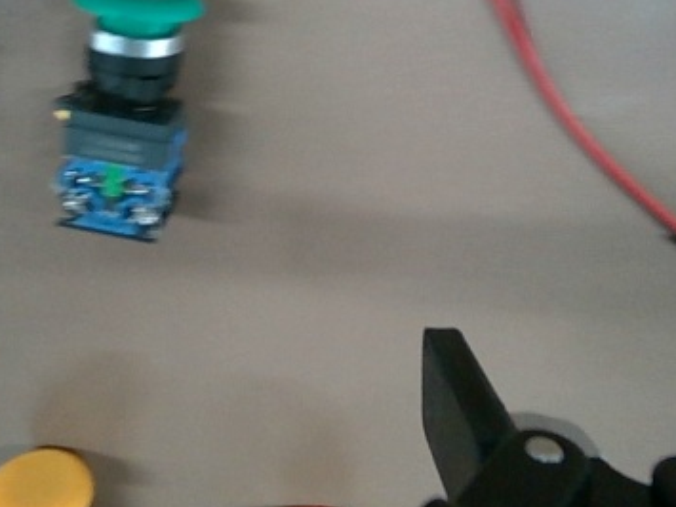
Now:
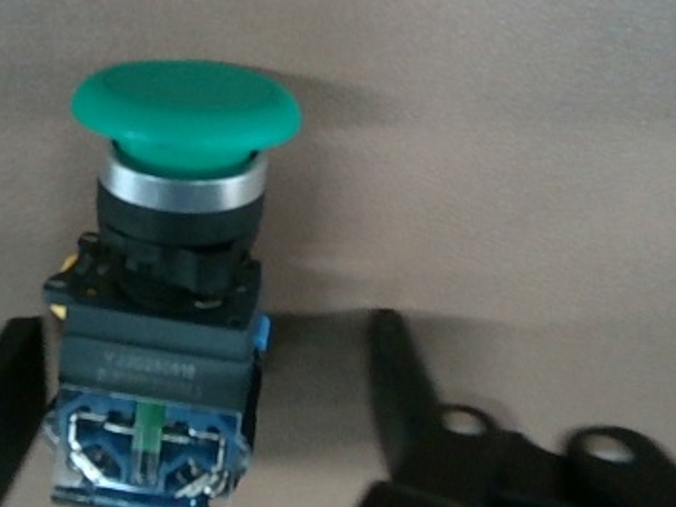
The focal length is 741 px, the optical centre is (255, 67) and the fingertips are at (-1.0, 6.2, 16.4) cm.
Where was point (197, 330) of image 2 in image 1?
[141, 125]
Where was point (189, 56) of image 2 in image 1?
out of view
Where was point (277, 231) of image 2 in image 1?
[195, 84]
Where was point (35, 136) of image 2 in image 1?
[49, 22]
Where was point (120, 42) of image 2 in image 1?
out of view
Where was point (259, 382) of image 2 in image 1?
[182, 172]
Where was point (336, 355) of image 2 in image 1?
[230, 161]
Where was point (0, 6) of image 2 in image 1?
out of view
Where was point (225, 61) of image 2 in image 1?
out of view
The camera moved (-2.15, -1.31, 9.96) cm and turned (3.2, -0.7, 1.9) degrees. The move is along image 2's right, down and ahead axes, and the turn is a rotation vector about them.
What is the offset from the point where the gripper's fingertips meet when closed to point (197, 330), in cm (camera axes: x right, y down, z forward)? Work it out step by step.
In image 1: (141, 125)
Lens distortion: small
With the camera's turn undone = (141, 125) rotated by (-3.2, 0.7, -1.9) degrees = (152, 170)
Shift in y = 170 - 330 = -160 px
Pixels from centre = 170 - 67 = 103 px
Depth = (focal length * move down - pixels from centre * move ahead) / shift = (741 * (-1.31) - 103 * 9.96) / (-160) = (-970.71 - 1025.88) / (-160) = -1996.59 / (-160) = 12.5 cm
Right of the camera = (x - centre x) * depth / focal length = (197 - 255) * 12.5 / 741 = -1.0 cm
Down from the camera = (y - centre y) * depth / focal length = (330 - 67) * 12.5 / 741 = 4.4 cm
Offset = (right, down, depth) - fingertips = (-1.0, 4.4, 12.5) - (-1.0, 6.2, 16.4) = (0.0, -1.8, -3.9) cm
Is that point where the fingertips would close? no
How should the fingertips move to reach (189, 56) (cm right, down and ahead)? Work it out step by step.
In image 1: out of view, so can't triangulate
Depth: about 14.5 cm
Right of the camera = (x - centre x) * depth / focal length = (189 - 255) * 14.5 / 741 = -1.3 cm
Down from the camera = (y - centre y) * depth / focal length = (56 - 67) * 14.5 / 741 = -0.2 cm
Offset = (right, down, depth) - fingertips = (-1.3, -0.2, 14.5) - (-1.0, 6.2, 16.4) = (-0.3, -6.4, -1.9) cm
Is that point where the fingertips would close? no
